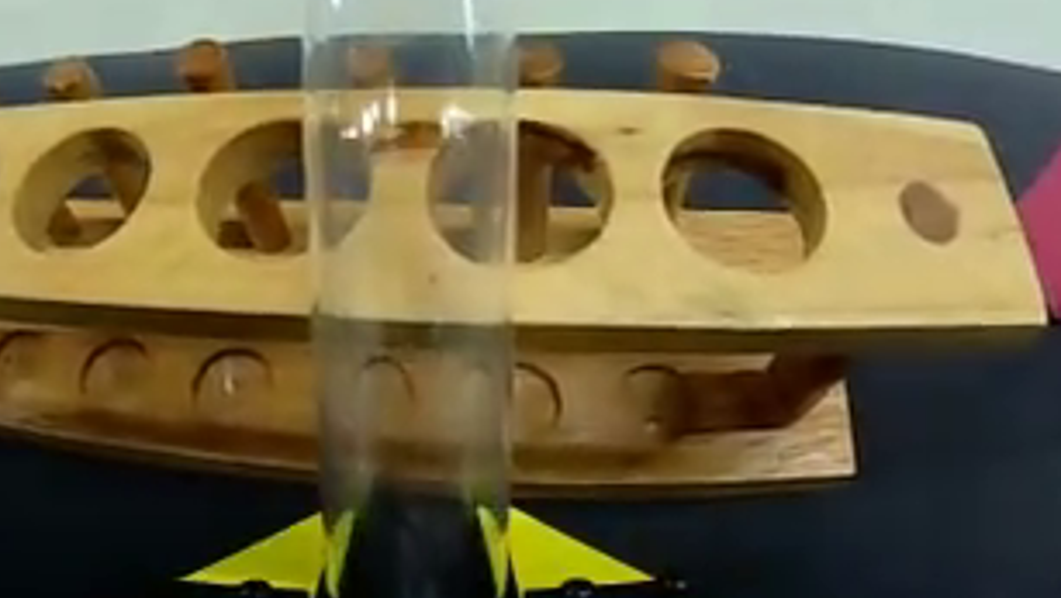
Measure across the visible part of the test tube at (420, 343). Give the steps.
True span ≈ 2.2 cm
Opposite edges: (316, 343), (509, 343)
Span in the image = 509 - 316 = 193 px
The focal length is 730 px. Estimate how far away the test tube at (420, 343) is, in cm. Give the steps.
Distance = focal length × true span / span in the image = 730 × 2.2 / 193 = 8.3 cm
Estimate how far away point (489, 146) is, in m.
0.084
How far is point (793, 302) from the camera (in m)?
0.079
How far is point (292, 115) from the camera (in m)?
0.096
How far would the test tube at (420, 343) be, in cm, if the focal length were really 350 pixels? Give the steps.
Distance = focal length × true span / span in the image = 350 × 2.2 / 193 = 4.0 cm
